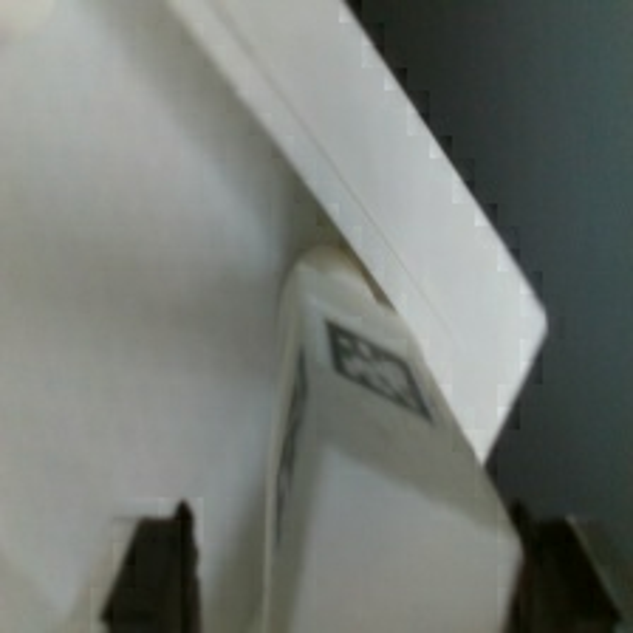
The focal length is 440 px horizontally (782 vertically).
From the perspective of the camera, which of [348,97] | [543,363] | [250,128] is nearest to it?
[348,97]

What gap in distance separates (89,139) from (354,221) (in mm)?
85

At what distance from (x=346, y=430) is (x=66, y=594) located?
0.141 metres

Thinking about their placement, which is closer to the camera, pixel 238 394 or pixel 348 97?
pixel 348 97

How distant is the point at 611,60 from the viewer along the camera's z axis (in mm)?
152

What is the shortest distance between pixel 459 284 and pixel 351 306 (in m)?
0.033

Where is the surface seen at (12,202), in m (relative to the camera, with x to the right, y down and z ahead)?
(-0.097, -0.019, 0.141)

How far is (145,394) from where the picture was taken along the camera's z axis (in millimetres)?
153

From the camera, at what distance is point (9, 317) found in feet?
0.478

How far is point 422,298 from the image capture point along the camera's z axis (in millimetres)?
127

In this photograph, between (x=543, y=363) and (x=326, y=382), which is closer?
(x=326, y=382)

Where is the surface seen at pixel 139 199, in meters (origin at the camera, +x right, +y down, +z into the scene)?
(-0.058, -0.020, 0.144)

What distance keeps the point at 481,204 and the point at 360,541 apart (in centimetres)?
11.1

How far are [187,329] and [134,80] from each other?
0.154 ft

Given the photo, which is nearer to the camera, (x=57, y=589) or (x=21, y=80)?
(x=21, y=80)

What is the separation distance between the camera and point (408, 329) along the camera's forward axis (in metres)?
0.127

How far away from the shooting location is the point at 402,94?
0.119 m

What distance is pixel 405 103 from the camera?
0.119 m

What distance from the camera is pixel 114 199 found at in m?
0.143

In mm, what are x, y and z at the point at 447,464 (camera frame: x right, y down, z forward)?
(21, 14, 75)

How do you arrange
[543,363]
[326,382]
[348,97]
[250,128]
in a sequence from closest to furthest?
[326,382]
[348,97]
[250,128]
[543,363]

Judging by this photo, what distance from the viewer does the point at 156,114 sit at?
5.54 inches

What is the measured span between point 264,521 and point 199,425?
31 millimetres
